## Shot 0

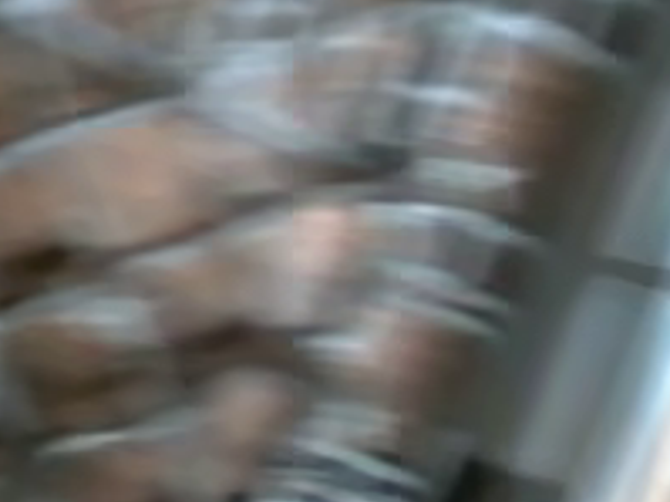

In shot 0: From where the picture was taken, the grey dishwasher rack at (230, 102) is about 28.6cm away.
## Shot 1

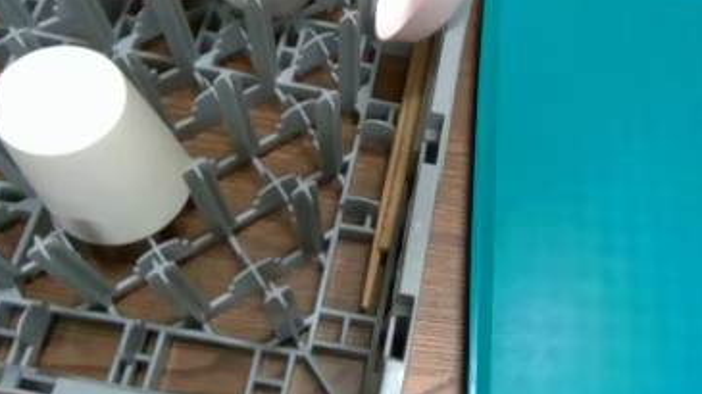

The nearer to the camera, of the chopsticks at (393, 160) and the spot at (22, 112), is the spot at (22, 112).
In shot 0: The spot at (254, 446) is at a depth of 30.0cm.
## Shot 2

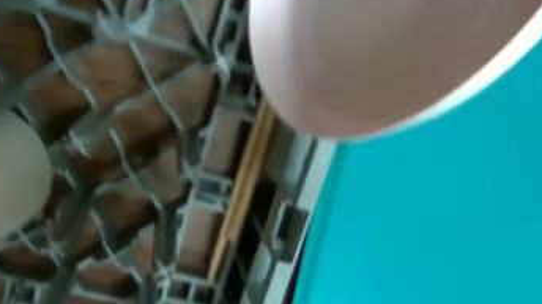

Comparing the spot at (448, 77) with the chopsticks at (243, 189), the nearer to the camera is the spot at (448, 77).
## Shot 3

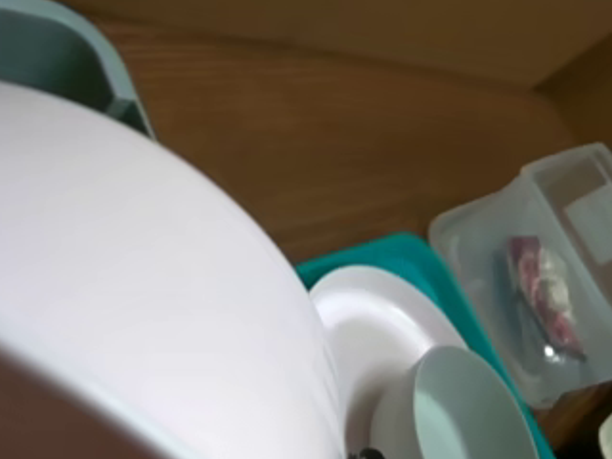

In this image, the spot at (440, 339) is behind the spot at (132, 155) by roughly 34.4cm.
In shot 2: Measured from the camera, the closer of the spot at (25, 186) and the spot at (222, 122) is the spot at (25, 186).
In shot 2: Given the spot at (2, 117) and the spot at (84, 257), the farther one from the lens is the spot at (84, 257).
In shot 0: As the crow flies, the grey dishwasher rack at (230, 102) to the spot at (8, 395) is 9.7cm.
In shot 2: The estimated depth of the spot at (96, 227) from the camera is 33.0cm.
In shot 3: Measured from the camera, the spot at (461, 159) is 66.9cm away.
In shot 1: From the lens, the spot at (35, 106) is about 29.1cm away.
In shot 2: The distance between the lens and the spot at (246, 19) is 30.6cm.
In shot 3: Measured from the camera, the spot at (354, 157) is 52.1cm away.
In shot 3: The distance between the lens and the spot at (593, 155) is 70.5cm.
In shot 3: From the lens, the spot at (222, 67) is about 45.7cm away.
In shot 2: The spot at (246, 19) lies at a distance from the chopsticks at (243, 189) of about 10.1cm.
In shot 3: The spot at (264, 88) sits 48.0cm from the camera.
